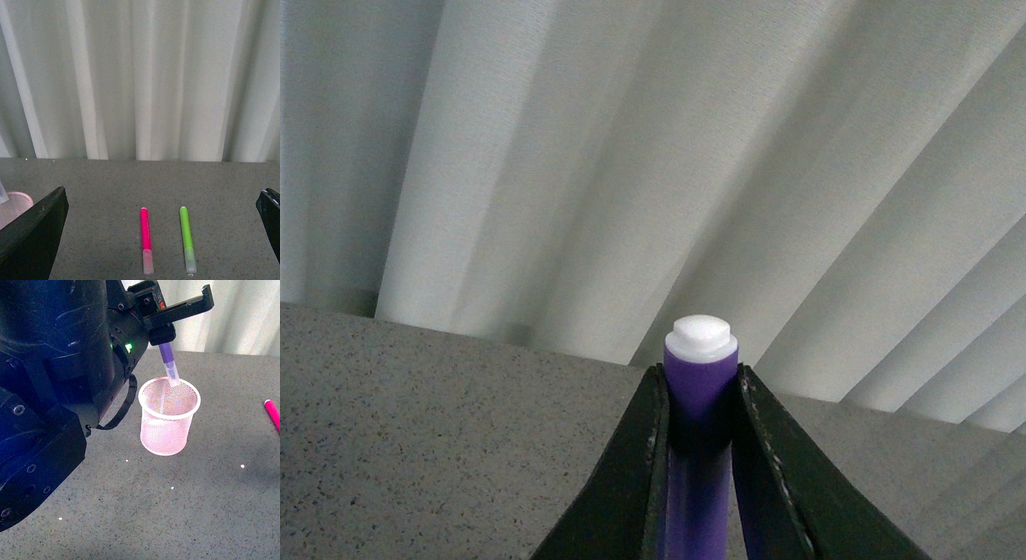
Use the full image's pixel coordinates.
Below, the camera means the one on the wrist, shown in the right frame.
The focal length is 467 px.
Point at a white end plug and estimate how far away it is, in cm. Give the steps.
Position in the image: (701, 336)
Opposite edges: (666, 339), (736, 339)
Apparent size = 736 - 666 = 70 px
Actual size ~ 1.4 cm
Depth = focal length * actual size / apparent size = 467 * 1.4 / 70 = 9.3 cm
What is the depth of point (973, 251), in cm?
46.5
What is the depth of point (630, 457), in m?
0.071
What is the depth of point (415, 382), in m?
0.336
